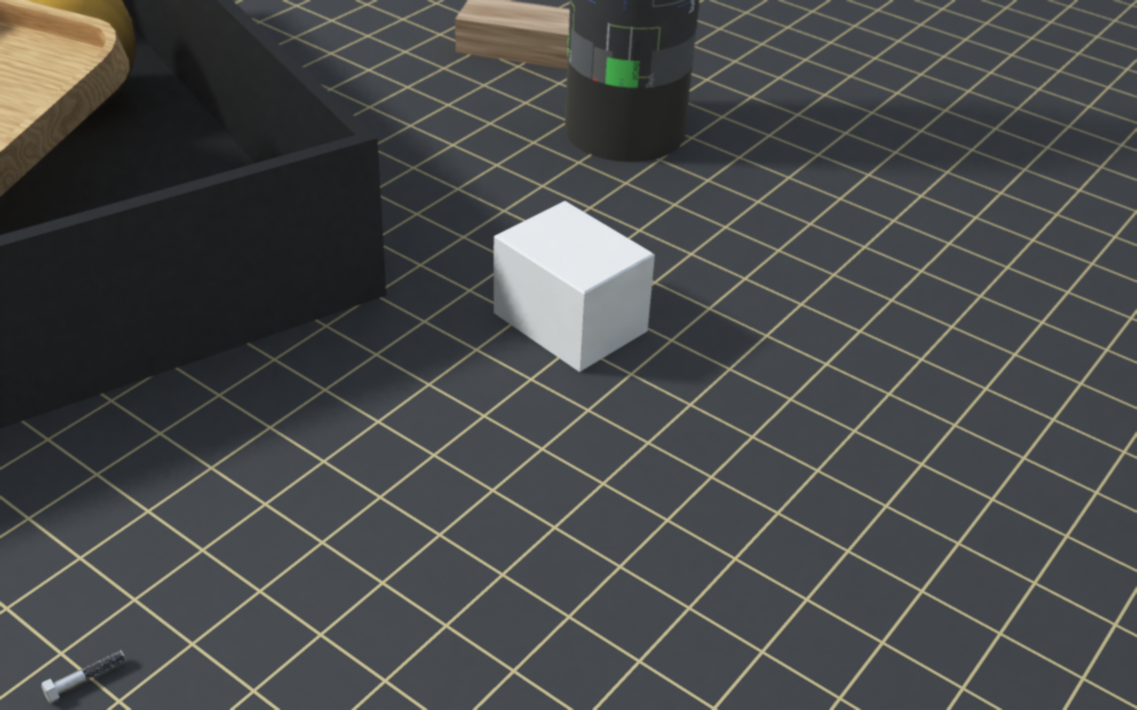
Pixel [112, 36] is it farther from camera than the bolt at [80, 676]? yes
Between pixel [118, 650] and pixel [615, 314], which is further from where the shot was taken? It would be pixel [615, 314].
From the camera, how far is the block at [513, 32] in mm? The camera is 723 millimetres from the block at [513, 32].
What's nearer the camera in this picture, pixel [139, 43] or pixel [542, 519]? Looks like pixel [542, 519].
How much distance separates the camera from pixel [684, 126] in mm? It's 668 millimetres away.
what is distance of pixel [127, 88] to the camera
Use mm. The depth is 688 millimetres.
How far off is pixel [118, 650] from the bolt at [80, 676] in mm? They're about 16 millimetres apart.
